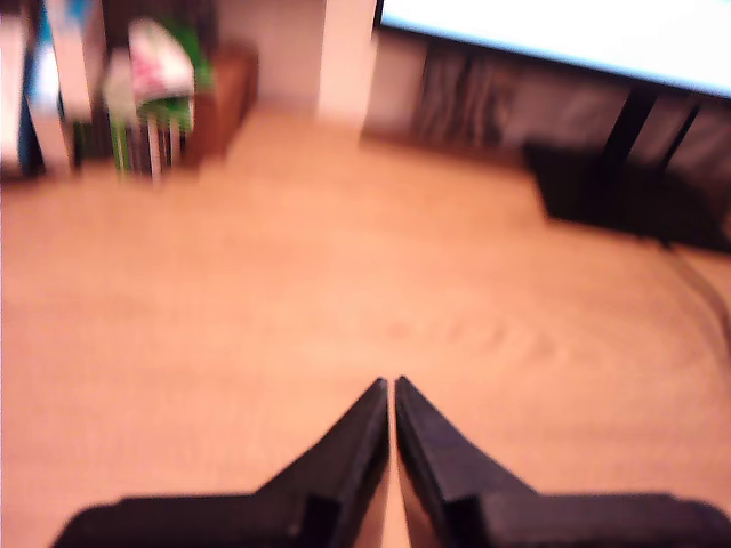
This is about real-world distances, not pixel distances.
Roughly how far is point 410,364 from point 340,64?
36.5 centimetres

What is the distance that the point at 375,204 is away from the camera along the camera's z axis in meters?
0.42

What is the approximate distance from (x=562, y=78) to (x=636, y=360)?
232mm

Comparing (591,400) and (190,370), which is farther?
(591,400)

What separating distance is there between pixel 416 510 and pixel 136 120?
347 millimetres

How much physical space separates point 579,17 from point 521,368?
0.27 meters

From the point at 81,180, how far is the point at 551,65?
365 mm

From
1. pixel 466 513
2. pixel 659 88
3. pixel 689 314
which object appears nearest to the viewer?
pixel 466 513

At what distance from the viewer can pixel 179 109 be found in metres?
0.37

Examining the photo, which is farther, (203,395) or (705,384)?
(705,384)

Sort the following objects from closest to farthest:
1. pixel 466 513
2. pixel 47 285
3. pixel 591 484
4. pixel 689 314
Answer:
pixel 466 513 < pixel 591 484 < pixel 47 285 < pixel 689 314

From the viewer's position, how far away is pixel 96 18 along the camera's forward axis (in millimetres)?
371

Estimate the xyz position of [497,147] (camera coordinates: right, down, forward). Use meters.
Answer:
(0.130, -0.150, 0.566)

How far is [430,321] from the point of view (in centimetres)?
32.0

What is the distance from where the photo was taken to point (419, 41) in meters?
0.41

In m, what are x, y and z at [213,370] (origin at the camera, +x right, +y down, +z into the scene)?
(-0.083, 0.044, 0.261)

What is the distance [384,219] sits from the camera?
407 millimetres

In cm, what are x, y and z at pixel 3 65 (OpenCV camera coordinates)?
(-24.0, -14.1, 33.0)

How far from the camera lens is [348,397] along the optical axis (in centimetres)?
26.2

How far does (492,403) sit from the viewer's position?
0.905 feet

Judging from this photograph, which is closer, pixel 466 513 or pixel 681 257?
pixel 466 513

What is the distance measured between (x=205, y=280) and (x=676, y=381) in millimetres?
293

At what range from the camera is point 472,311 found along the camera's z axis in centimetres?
33.5
